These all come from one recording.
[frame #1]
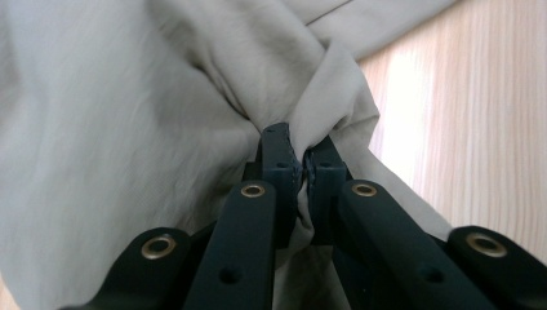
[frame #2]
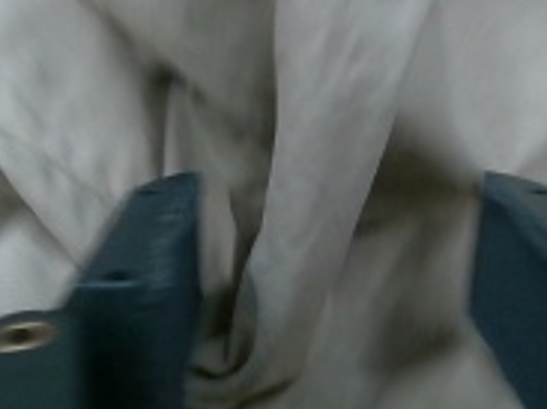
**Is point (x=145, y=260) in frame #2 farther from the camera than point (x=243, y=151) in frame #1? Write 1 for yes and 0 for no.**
0

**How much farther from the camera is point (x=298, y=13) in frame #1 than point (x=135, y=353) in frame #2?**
4.4 centimeters

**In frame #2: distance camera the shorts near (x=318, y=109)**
Roughly 9.4 centimeters

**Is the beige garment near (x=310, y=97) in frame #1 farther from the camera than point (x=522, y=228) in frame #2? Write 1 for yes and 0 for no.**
1

